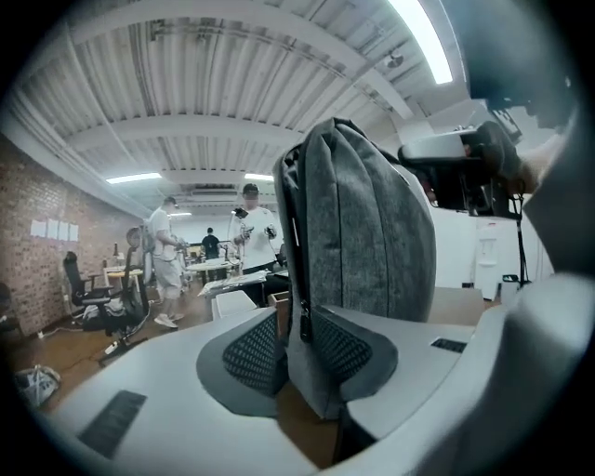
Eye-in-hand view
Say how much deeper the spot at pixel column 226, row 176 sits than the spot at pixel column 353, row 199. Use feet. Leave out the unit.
10.2
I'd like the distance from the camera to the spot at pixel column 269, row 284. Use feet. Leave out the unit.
1.9
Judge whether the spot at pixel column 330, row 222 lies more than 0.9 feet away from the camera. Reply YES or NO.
NO
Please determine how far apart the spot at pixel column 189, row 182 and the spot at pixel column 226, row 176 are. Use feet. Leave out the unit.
3.1
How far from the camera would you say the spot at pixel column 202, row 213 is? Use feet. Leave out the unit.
13.1
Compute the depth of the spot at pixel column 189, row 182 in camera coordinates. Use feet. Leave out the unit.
9.3
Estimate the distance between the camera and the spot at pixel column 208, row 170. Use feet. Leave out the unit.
9.9
